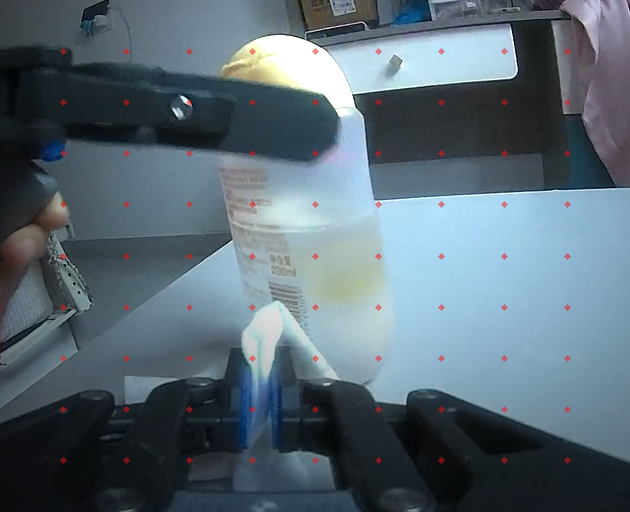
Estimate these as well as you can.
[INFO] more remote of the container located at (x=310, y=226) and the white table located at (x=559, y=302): The white table.
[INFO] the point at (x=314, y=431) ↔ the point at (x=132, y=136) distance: 8 cm.
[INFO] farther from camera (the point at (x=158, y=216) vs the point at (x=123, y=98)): The point at (x=158, y=216).
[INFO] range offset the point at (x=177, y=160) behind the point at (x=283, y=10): 37 cm.
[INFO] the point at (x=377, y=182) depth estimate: 177 cm.
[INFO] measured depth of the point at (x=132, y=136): 11 cm.
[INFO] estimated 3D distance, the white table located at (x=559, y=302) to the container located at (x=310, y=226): 14 cm.
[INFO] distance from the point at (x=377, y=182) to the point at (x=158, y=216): 107 cm.
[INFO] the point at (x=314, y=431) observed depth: 9 cm.
